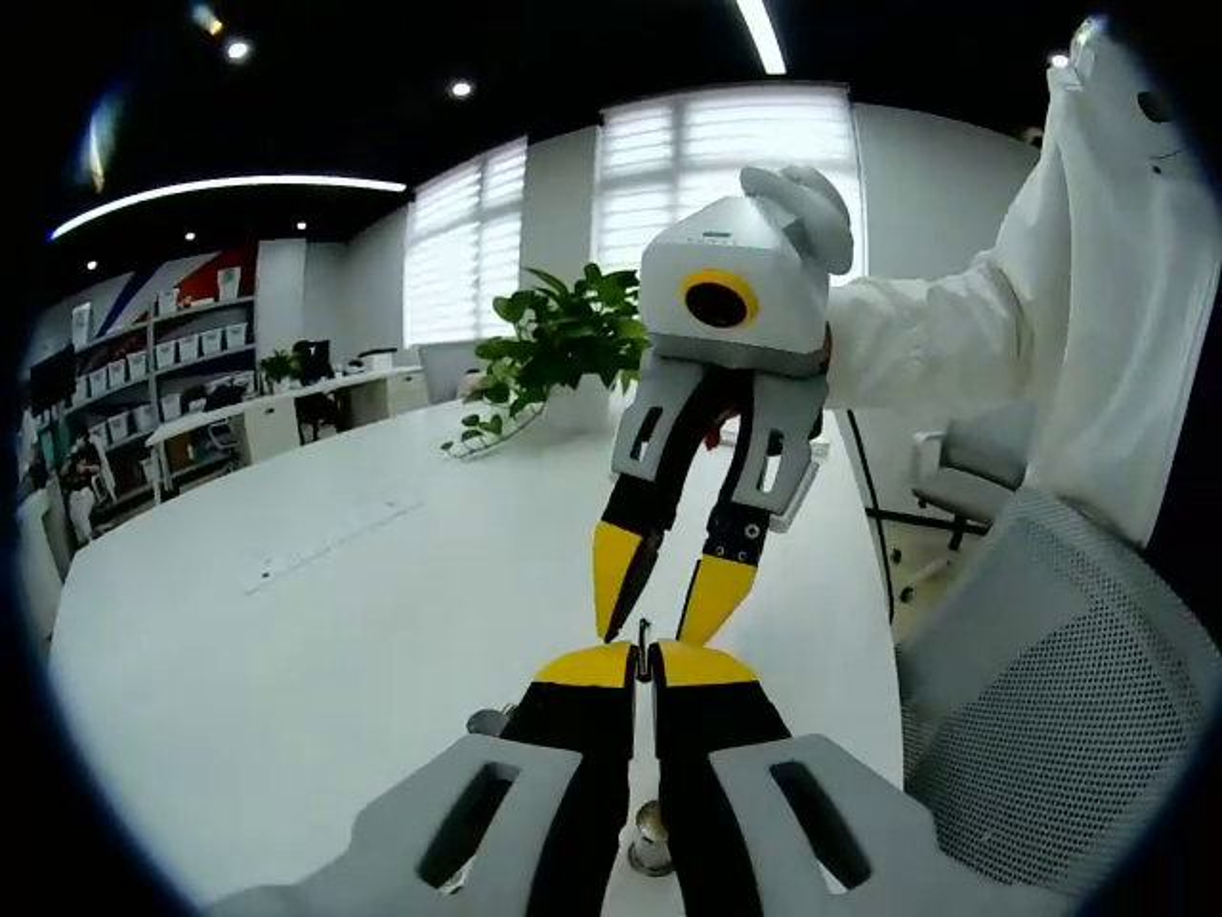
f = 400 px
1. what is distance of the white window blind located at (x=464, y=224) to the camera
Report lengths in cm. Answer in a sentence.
From where the picture was taken, the white window blind located at (x=464, y=224) is about 293.4 cm away.
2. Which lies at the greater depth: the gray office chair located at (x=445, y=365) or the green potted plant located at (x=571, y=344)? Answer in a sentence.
Of the gray office chair located at (x=445, y=365) and the green potted plant located at (x=571, y=344), the camera is farther from the gray office chair.
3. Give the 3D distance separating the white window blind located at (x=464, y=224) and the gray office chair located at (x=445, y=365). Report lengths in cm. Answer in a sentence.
The estimated distance from the gray office chair located at (x=445, y=365) to the white window blind located at (x=464, y=224) is 237.9 cm.
